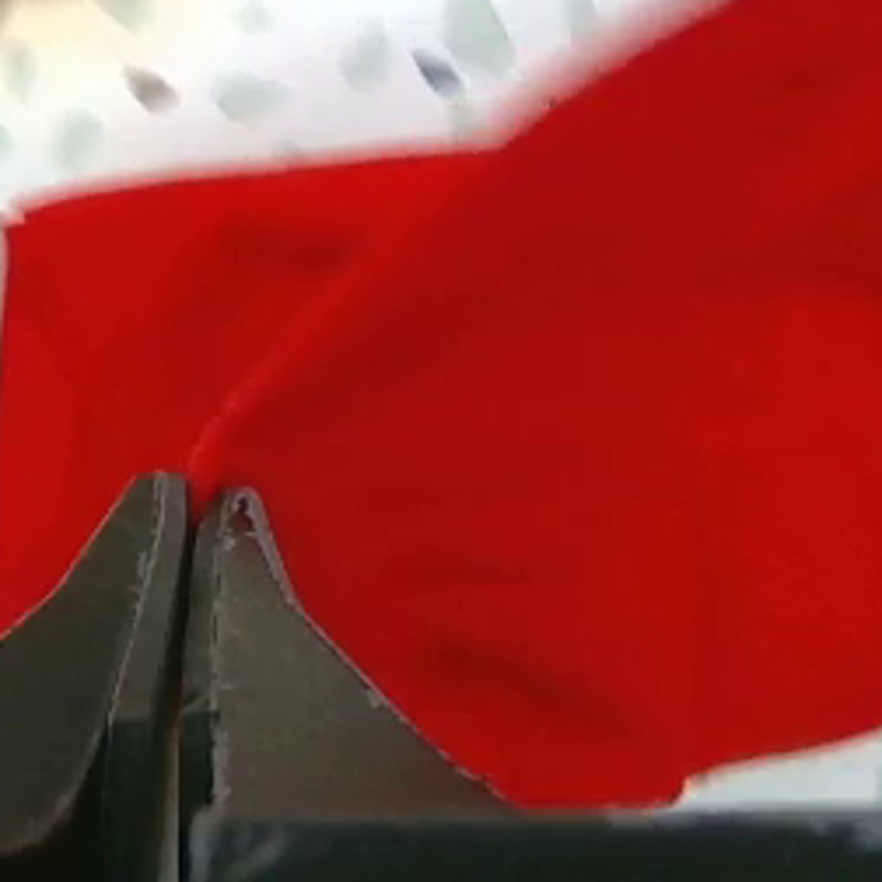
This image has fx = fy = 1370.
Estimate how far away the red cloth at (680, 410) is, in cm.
31.2
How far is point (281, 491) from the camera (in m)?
0.32
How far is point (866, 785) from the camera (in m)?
0.30
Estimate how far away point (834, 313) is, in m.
0.32
